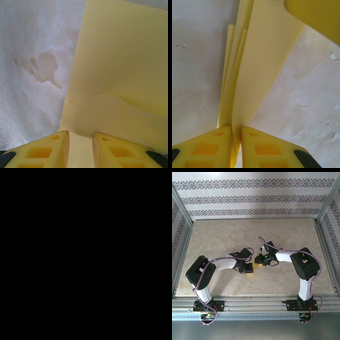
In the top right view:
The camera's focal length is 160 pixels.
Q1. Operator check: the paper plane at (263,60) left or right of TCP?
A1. right

